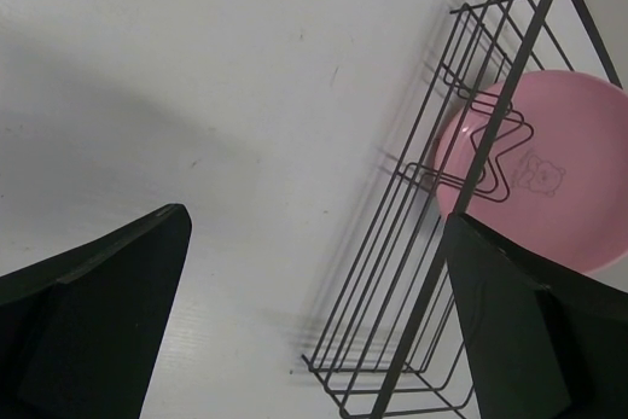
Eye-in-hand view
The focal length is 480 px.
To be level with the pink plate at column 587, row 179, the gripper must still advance 20 centimeters.
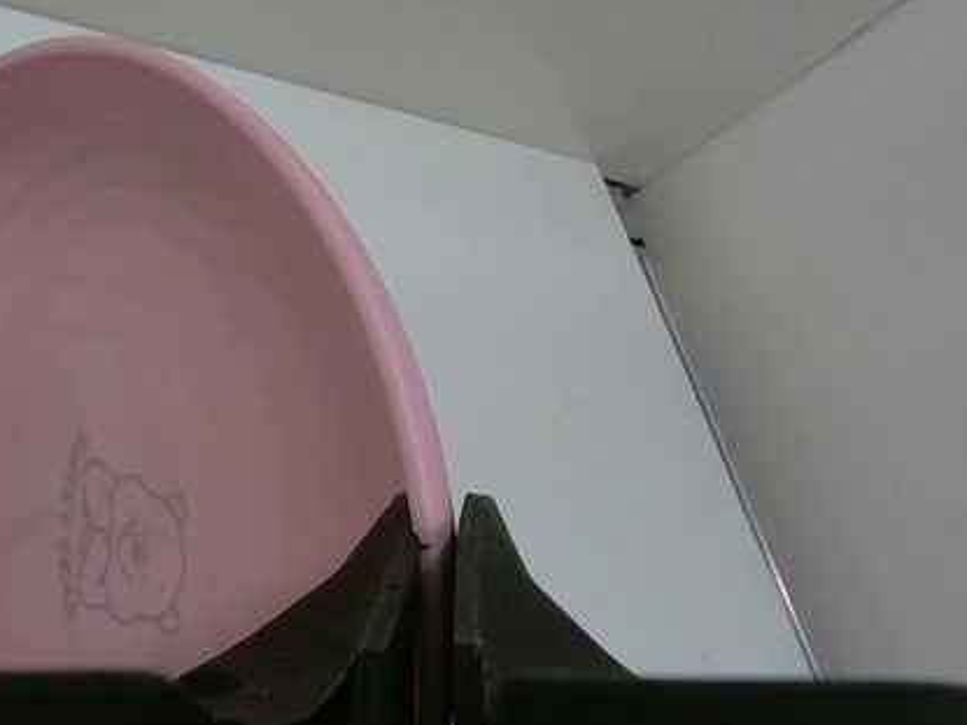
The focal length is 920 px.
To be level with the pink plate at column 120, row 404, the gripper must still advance 4 centimeters.
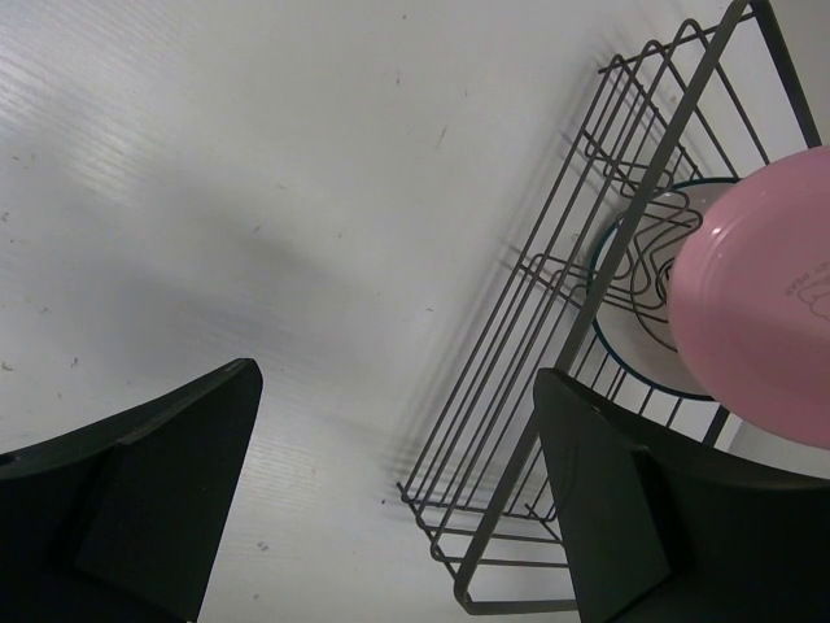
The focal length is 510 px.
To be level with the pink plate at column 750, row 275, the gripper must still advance 18 centimeters.
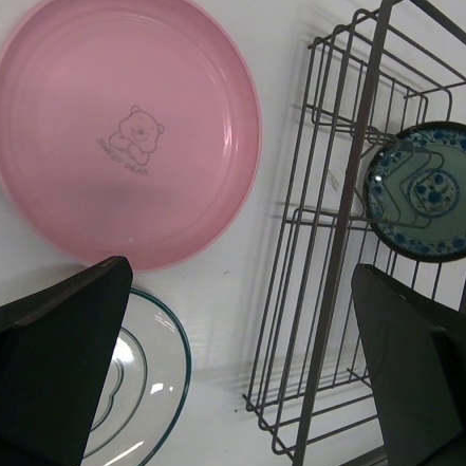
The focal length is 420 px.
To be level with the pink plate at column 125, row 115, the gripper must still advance 16 centimeters.
